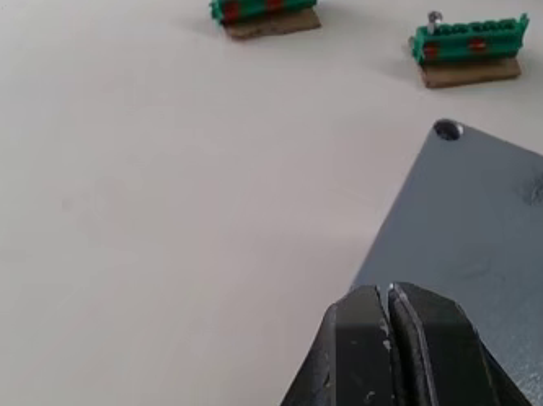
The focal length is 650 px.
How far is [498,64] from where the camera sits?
269 mm

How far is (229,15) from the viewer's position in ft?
0.909

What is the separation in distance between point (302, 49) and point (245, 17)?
0.091ft

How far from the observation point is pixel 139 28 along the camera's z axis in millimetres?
285

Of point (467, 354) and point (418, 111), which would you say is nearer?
point (467, 354)

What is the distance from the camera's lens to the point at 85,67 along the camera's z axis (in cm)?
27.1

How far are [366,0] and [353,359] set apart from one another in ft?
0.836

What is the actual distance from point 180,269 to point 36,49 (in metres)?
0.126

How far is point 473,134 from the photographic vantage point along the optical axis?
0.587 ft

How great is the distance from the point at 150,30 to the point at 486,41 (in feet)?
0.463

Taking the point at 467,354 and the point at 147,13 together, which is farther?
the point at 147,13

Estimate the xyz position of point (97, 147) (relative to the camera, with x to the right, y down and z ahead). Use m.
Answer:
(-0.064, -0.020, 0.245)

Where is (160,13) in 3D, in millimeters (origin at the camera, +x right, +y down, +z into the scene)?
(-47, -82, 291)

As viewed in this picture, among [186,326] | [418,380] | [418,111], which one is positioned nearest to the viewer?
[418,380]

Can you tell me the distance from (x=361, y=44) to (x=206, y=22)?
0.068 metres

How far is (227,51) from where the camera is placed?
0.276m

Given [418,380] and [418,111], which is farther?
[418,111]

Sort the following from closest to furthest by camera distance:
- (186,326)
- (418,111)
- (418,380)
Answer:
(418,380), (186,326), (418,111)

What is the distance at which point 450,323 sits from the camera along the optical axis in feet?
0.242

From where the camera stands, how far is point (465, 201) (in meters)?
0.165

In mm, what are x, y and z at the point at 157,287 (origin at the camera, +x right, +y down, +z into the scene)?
(-36, 28, 209)

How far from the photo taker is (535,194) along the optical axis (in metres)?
0.167

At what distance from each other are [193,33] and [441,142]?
5.65 inches
